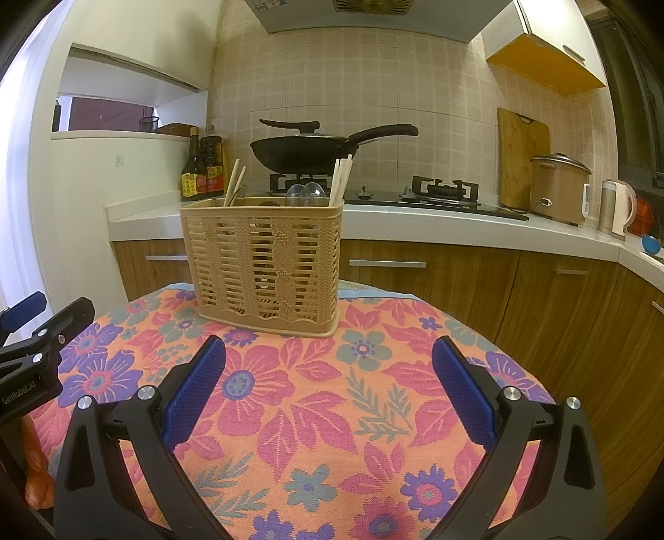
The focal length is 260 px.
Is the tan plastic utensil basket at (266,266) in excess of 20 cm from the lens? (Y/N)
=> Y.
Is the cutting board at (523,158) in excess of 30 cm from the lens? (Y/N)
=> Y.
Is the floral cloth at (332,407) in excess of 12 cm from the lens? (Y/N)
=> Y.
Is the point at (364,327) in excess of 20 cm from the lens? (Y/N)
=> Y.
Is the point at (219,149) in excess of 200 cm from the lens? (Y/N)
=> N.
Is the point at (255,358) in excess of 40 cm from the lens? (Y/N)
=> N.
